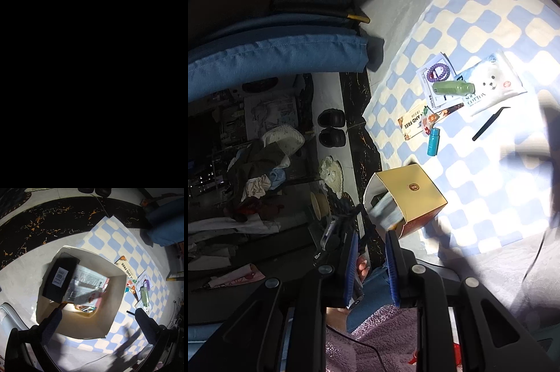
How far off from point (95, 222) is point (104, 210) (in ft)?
0.42

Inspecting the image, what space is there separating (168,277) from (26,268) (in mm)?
1047

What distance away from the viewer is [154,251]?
54.7 centimetres

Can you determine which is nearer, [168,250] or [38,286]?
[38,286]

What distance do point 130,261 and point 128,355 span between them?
71.0 cm

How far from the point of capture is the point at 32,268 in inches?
11.72

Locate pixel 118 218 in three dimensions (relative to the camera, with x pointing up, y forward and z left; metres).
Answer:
(0.389, 0.435, -0.155)

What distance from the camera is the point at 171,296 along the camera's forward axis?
25.44 inches

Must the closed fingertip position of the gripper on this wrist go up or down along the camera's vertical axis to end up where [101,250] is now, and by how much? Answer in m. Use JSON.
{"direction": "up", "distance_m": 0.178}

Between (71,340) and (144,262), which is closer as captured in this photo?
(71,340)

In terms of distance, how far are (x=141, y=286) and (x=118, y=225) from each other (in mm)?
394

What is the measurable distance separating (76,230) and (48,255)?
0.558ft

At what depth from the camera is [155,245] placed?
559 millimetres

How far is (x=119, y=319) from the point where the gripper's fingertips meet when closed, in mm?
385

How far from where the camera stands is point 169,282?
620 millimetres

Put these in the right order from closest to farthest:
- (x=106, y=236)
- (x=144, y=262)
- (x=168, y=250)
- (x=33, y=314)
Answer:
(x=33, y=314) < (x=106, y=236) < (x=144, y=262) < (x=168, y=250)

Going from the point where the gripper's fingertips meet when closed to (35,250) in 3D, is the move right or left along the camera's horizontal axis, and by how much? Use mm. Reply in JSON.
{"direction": "left", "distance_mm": 247}

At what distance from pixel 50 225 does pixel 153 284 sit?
72.3 cm

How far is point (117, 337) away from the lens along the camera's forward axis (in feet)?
1.44

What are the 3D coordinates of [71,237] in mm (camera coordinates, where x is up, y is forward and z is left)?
(188, 353, 93)

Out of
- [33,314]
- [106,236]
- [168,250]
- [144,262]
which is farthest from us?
[168,250]

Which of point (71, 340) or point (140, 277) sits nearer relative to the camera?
point (71, 340)

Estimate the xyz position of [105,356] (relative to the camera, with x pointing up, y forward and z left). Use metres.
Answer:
(-0.508, 0.415, -0.080)

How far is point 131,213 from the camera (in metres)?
0.48

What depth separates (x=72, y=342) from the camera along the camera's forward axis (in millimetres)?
363

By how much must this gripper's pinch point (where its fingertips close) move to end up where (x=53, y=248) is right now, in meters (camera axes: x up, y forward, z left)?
(0.167, 0.196, 0.170)

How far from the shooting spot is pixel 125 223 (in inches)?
17.81
